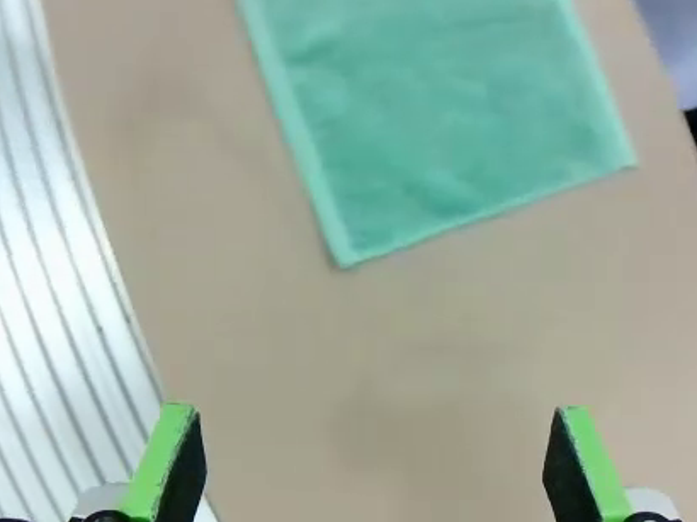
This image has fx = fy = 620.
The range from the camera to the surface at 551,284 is 21.1 in.
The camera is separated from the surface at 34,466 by 20.8 in.
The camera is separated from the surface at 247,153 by 18.7 in.
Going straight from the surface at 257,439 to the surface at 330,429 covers 2.3 in.
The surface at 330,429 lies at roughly 18.5 in from the camera.
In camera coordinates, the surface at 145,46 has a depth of 18.0 in.
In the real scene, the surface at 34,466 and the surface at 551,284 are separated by 20.6 in, point to point.
